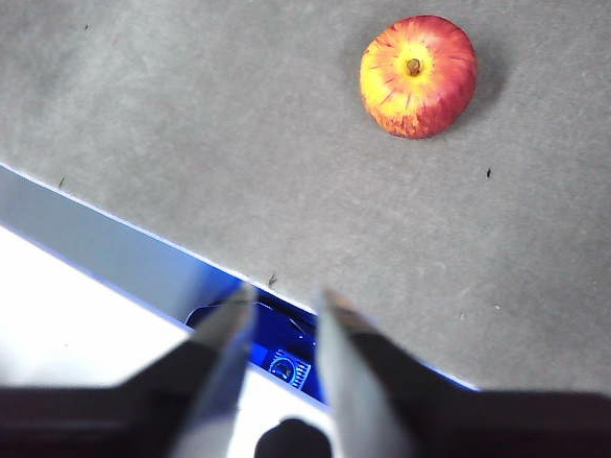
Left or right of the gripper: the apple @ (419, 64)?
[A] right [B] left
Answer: [A]
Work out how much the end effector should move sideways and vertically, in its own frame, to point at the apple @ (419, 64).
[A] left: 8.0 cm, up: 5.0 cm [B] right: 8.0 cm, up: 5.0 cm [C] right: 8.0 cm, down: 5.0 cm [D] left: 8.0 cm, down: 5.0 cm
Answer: [B]
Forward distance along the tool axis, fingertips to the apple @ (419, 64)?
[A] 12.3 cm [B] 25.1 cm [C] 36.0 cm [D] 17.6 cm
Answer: [D]
